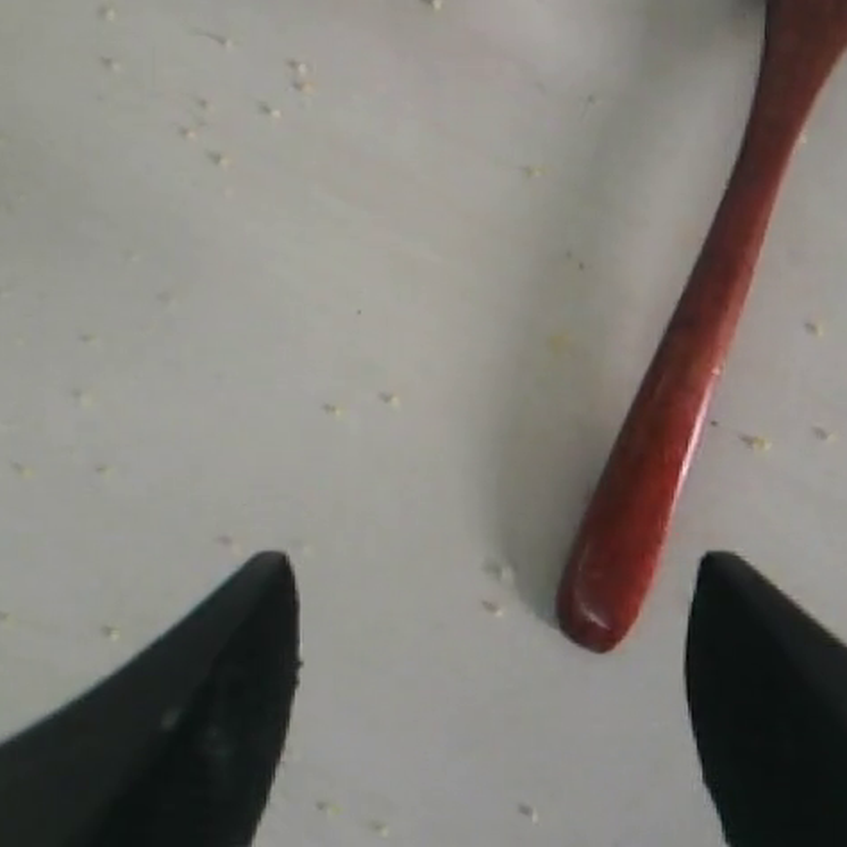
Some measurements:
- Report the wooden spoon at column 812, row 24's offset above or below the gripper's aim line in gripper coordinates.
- Shift 7.6 cm up.
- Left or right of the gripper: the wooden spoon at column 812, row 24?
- Right for the wooden spoon at column 812, row 24.
